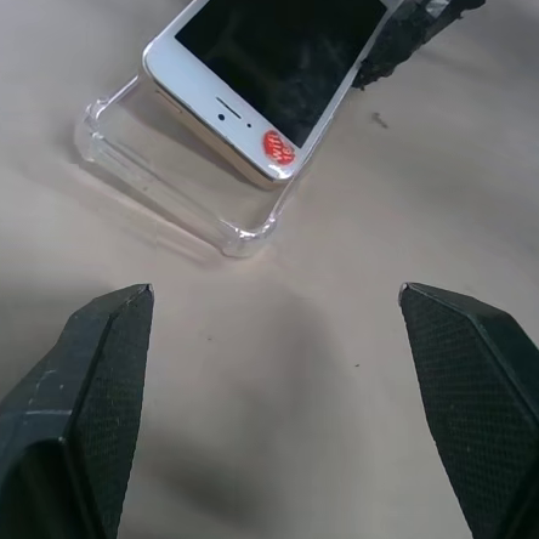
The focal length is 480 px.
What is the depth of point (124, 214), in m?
0.124
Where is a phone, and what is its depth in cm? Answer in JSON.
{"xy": [254, 67], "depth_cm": 14.5}
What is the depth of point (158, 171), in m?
0.132
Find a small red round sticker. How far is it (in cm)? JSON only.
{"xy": [278, 149], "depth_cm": 14.0}
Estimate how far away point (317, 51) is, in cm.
16.1
